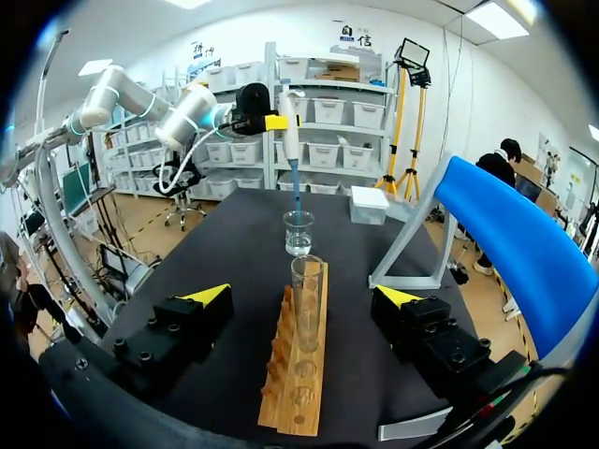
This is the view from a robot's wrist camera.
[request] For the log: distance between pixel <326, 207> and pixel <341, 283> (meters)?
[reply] about 0.321 m
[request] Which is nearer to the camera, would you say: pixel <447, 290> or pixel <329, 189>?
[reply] pixel <447, 290>
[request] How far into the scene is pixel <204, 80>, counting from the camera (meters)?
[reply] about 1.559 m
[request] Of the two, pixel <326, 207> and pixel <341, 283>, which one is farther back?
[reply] pixel <326, 207>
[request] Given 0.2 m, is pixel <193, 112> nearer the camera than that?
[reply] no
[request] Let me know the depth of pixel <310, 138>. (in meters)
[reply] about 2.047 m
